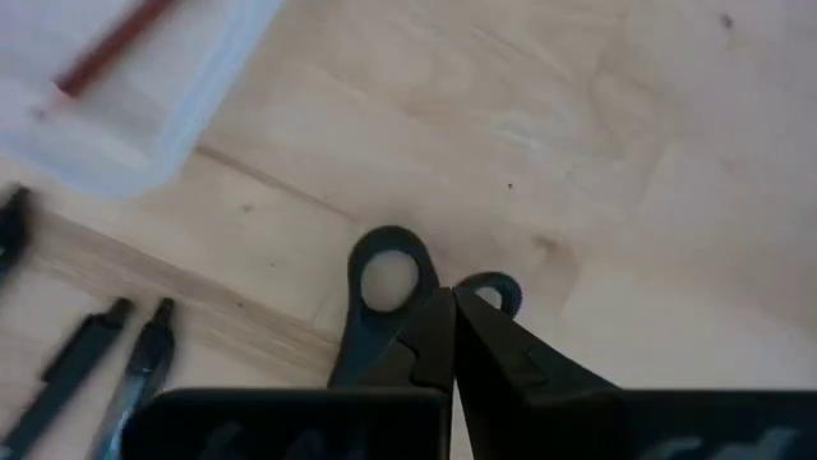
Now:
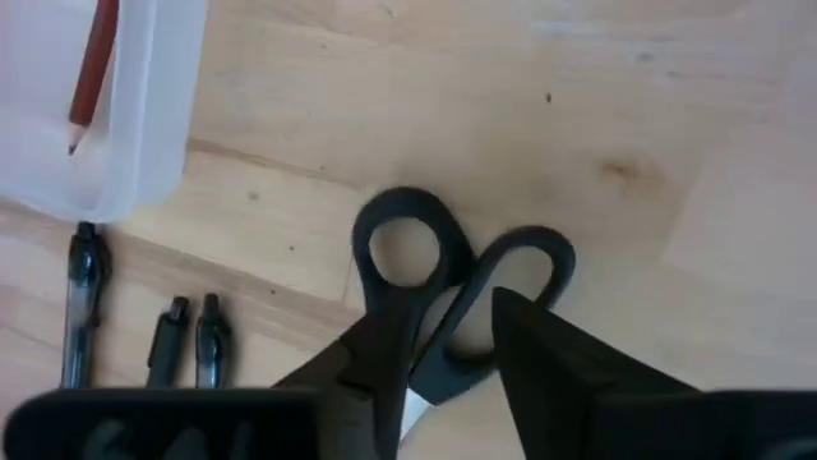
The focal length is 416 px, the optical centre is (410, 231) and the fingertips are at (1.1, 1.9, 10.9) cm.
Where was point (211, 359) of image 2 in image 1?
[143, 370]
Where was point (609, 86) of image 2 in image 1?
[545, 187]
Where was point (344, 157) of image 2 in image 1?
[342, 192]
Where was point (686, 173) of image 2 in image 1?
[585, 254]
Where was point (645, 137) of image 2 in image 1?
[562, 225]
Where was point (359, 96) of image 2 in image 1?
[370, 147]
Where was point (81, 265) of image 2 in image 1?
out of view
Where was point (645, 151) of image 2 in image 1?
[563, 234]
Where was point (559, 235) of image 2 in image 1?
[513, 280]
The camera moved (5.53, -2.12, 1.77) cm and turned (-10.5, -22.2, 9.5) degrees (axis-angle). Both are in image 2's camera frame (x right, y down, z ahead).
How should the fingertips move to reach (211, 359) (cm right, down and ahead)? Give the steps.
Match in image 1: (143, 370)
Lens distortion: small
Without the rotation = (143, 370) rotated by (10.5, 22.2, -9.5) degrees = (354, 299)
Disparity in x = 354 − 211 = 143 px
Pixels from centre = 354 − 410 = -56 px
Depth = (focal length × move right − pixels from centre × move ahead) ÷ disparity = (416 × 5.53 − (-56) × 1.77) ÷ 143 = (2300.48 − (-99.12)) ÷ 143 = 2399.6 ÷ 143 = 16.8 cm
Right of the camera = (x − centre x) × depth ÷ focal length = (211 − 410) × 16.8 ÷ 416 = -8.0 cm
Down from the camera = (y − centre y) × depth ÷ focal length = (359 − 231) × 16.8 ÷ 416 = 5.2 cm
From the fingertips = (right, down, depth) − fingertips = (-8.0, 5.2, 16.8) − (1.1, 1.9, 10.9) = (-9.1, 3.3, 5.9) cm
Would the fingertips close on that exact spot? no
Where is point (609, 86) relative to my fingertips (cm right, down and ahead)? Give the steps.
Match in image 1: (545, 187)
Lens distortion: small
Without the rotation = (545, 187) rotated by (10.5, 22.2, -9.5) degrees = (754, 41)
Disparity in x = 754 − 609 = 145 px
Pixels from centre = 754 − 410 = 344 px
Depth = (focal length × move right − pixels from centre × move ahead) ÷ disparity = (416 × 5.53 − 344 × 1.77) ÷ 145 = (2300.48 − 608.88) ÷ 145 = 1691.6 ÷ 145 = 11.7 cm
Right of the camera = (x − centre x) × depth ÷ focal length = (609 − 410) × 11.7 ÷ 416 = 5.6 cm
Down from the camera = (y − centre y) × depth ÷ focal length = (86 − 231) × 11.7 ÷ 416 = -4.1 cm
From the fingertips = (right, down, depth) − fingertips = (5.6, -4.1, 11.7) − (1.1, 1.9, 10.9) = (4.5, -6.0, 0.8) cm
Would the fingertips close on that exact spot? no
